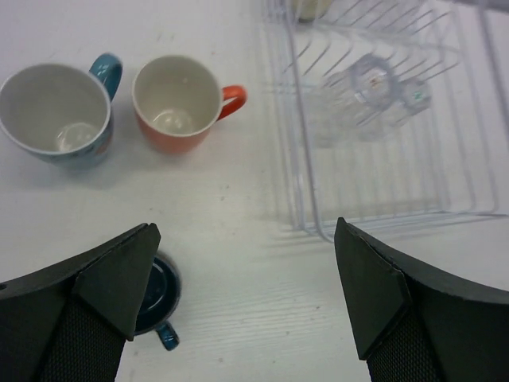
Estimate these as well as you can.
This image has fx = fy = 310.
<question>Put a dot at the midpoint of the orange mug at (179, 97) and the blue mug at (56, 105): is the blue mug at (56, 105) to the dot's left or right?</question>
<answer>left</answer>
<question>In the camera's image, would moving the blue mug at (56, 105) straight to the right head it toward the orange mug at (179, 97)?</question>
<answer>yes</answer>
